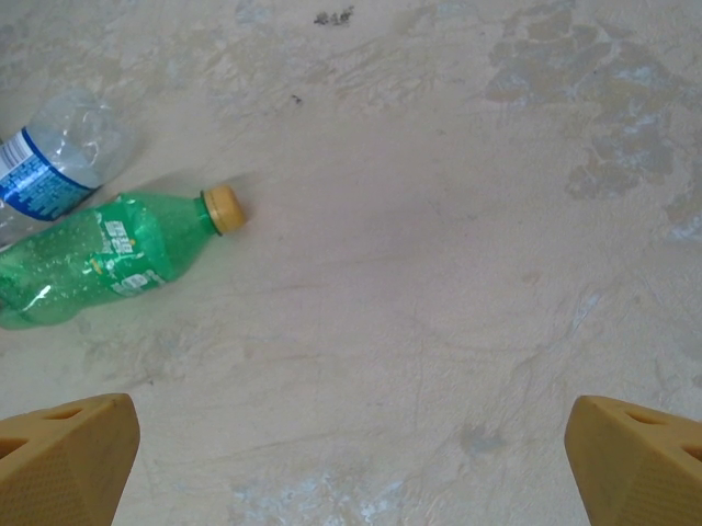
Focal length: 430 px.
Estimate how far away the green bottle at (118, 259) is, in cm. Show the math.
Actual size ≈ 5.9 cm
Edges: (98, 205), (132, 295)
Size in pixels = √((132 - 98)² + (295 - 205)²) = 96 px
Depth = focal length × actual size / size in pixels = 430 × 5.9 / 96 = 26.4 cm
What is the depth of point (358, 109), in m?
0.30
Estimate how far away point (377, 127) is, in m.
0.29
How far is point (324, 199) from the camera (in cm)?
28.9
